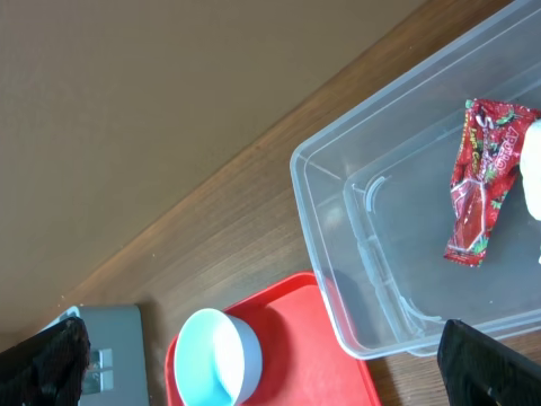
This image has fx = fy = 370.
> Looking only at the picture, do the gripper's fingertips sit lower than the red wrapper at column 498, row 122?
yes
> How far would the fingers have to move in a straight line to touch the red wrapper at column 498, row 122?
29 cm
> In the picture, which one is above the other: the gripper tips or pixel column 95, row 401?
the gripper tips
